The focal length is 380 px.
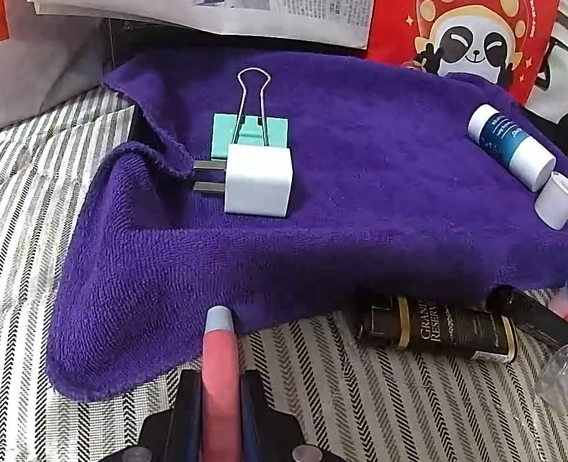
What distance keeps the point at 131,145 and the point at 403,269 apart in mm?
116

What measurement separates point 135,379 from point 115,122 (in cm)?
18.9

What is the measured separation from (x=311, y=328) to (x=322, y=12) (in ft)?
0.813

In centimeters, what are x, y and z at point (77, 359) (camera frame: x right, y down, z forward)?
(-6.4, 3.9, 10.1)

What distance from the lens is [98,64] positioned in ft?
0.865

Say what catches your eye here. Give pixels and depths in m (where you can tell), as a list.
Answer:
- blue-and-white bottle (511, 145): 0.255 m
- dark brown bottle (435, 329): 0.137 m
- teal binder clip (251, 136)
- small white roll (558, 199)
- purple towel (379, 226)
- white charger plug (257, 180): 0.159 m

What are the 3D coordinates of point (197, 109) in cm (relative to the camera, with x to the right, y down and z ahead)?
(-5.4, -8.2, 23.9)

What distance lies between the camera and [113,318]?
10.5 cm

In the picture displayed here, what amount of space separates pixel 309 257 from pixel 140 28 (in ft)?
0.779

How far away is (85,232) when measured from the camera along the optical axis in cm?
12.3

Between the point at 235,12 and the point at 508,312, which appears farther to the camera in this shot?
the point at 235,12

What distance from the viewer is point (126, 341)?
4.25 inches

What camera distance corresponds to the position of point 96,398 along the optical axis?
0.103 meters

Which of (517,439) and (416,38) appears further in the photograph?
(416,38)

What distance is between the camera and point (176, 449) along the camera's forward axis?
0.073 m

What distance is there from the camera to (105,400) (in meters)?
0.105

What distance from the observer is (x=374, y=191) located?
20.6 cm

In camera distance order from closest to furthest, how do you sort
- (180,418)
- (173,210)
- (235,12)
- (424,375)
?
(180,418)
(424,375)
(173,210)
(235,12)
